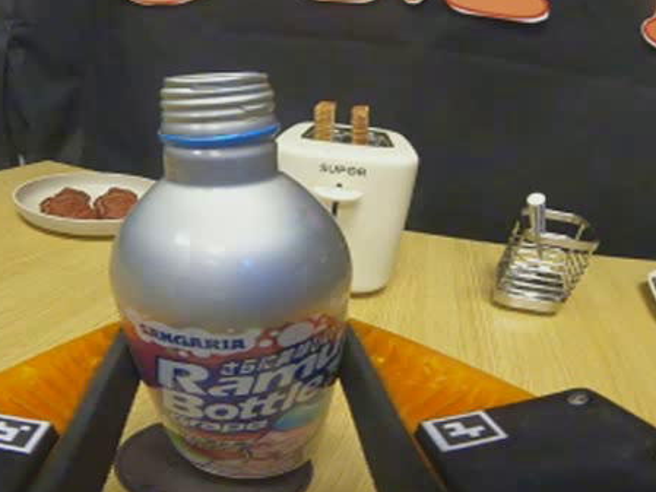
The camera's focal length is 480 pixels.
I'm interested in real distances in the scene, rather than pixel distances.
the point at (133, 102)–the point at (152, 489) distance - 0.819 m
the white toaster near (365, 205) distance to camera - 0.417 m
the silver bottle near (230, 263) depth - 0.105 m
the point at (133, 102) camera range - 0.810 m
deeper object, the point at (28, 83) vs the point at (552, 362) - The point at (28, 83)
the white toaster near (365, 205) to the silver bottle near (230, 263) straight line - 0.320 m
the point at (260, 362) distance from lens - 0.118 m
